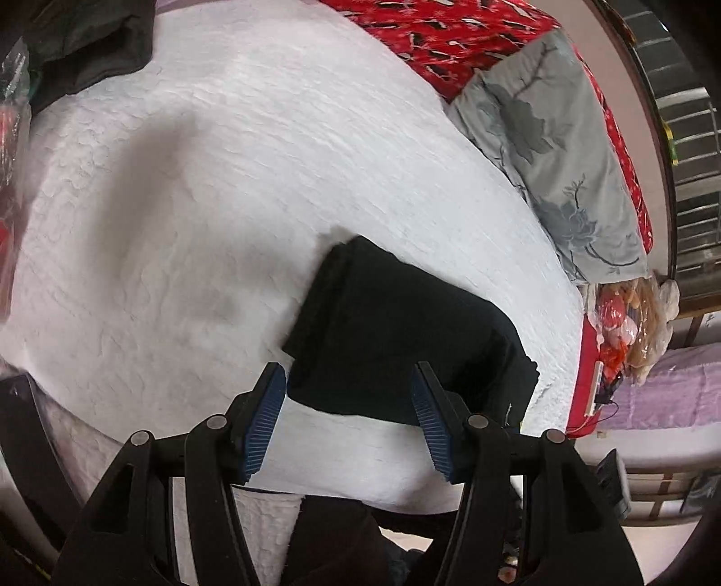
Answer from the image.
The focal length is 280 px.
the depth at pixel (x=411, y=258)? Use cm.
approx. 24.2 cm
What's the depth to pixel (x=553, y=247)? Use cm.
approx. 51.8 cm
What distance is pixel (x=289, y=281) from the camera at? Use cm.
approx. 18.1 cm
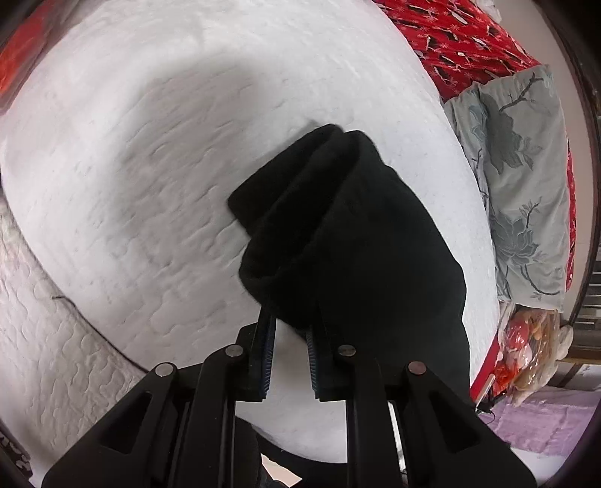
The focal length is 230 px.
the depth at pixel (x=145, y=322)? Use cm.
approx. 10.8 cm
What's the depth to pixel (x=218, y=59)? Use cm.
approx. 10.9 cm
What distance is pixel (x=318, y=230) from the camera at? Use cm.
approx. 11.5 cm
